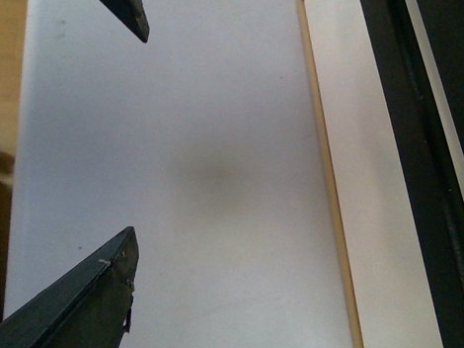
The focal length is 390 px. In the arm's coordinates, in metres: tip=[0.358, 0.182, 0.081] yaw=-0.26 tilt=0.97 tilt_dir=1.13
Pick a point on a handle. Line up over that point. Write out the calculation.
Handle: at (419, 137)
Spot straight below the gripper: (208, 287)
Gap right in the image ≈ 0.028 m
Gap up in the image ≈ 0.024 m
Image right, in the arm's axes = (cos(yaw), sin(yaw)) = (cos(-0.26), sin(-0.26)) = (0.966, -0.257)
Image up, in the arm's axes = (-sin(yaw), cos(yaw)) = (0.257, 0.966)
Move = gap right × image right + gap up × image up = 0.028 × (0.966, -0.257) + 0.024 × (0.257, 0.966) = (0.033, 0.016) m
Goal = tip + move = (0.358, 0.182) + (0.033, 0.016) = (0.391, 0.198) m
Distance to move = √(0.033² + 0.016²) = 0.037 m
Lined up to begin with (within 0.02 m)? 0.037 ≥ 0.02, so no
